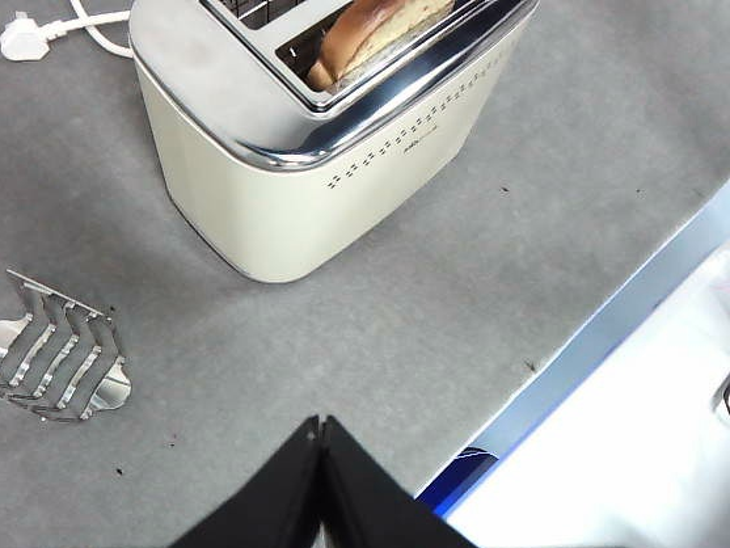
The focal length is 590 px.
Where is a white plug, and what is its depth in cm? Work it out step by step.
Position in the image: (24, 42)
Edges: (9, 59), (38, 25)
Size in the image = √((38 - 9)² + (59 - 25)²) = 45 px
Actual size ≈ 3.9 cm
Distance = focal length × actual size / size in the image = 590 × 3.9 / 45 = 51.1 cm
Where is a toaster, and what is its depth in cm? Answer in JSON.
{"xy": [282, 169], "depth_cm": 31.4}
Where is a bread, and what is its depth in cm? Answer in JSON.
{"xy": [370, 25], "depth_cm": 32.3}
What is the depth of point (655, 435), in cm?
48.7
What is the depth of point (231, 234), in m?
0.410
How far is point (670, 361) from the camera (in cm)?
51.0
